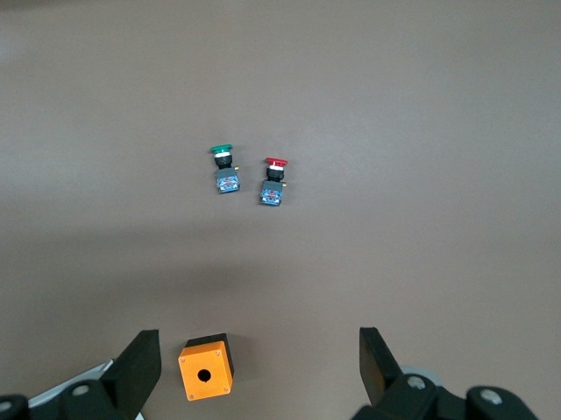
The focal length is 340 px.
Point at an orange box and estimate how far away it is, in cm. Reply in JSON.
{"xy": [205, 359], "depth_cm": 55.1}
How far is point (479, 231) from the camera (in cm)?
60.5
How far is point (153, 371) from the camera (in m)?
0.142
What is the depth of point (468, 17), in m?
0.569
